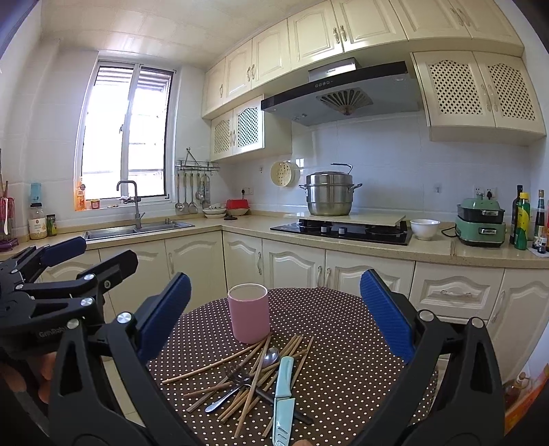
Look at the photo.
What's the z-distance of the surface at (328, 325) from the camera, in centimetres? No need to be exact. The depth is 42cm.
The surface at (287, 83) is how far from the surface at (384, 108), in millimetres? I get 667mm.
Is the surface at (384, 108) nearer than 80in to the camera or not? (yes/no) yes
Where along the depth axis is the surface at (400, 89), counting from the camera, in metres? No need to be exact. 0.78m, roughly.
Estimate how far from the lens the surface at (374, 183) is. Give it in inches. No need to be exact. Looks like 50in.
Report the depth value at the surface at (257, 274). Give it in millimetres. The depth is 1236mm.
